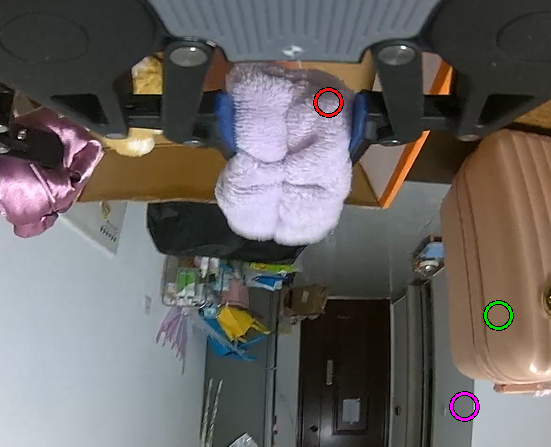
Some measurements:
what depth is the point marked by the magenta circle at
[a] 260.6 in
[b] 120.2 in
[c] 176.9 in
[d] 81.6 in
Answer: [d] 81.6 in
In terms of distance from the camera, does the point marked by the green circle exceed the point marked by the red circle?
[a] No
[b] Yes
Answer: [b] Yes
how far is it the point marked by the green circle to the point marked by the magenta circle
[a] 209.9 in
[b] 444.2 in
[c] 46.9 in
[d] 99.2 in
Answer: [d] 99.2 in
